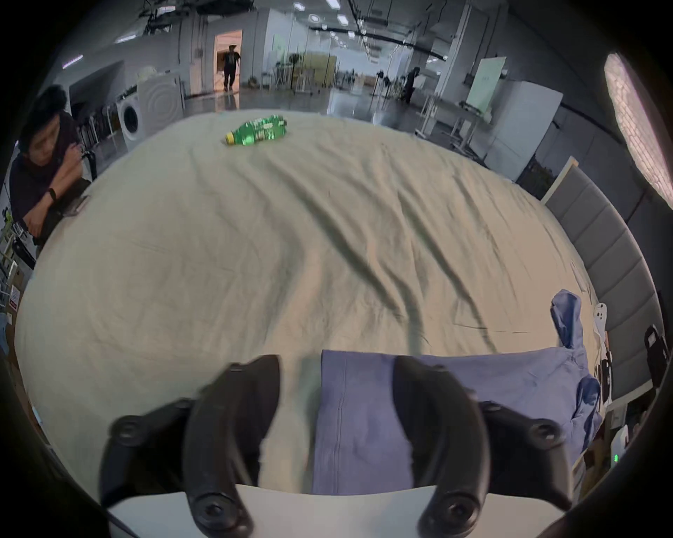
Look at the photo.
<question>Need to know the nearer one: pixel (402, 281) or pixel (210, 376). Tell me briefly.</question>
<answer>Comparing pixel (402, 281) with pixel (210, 376), the nearer to the camera is pixel (210, 376).</answer>
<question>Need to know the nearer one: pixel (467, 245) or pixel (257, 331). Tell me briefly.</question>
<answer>Comparing pixel (467, 245) with pixel (257, 331), the nearer to the camera is pixel (257, 331).</answer>
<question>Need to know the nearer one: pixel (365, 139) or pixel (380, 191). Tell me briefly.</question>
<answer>Comparing pixel (365, 139) with pixel (380, 191), the nearer to the camera is pixel (380, 191).</answer>
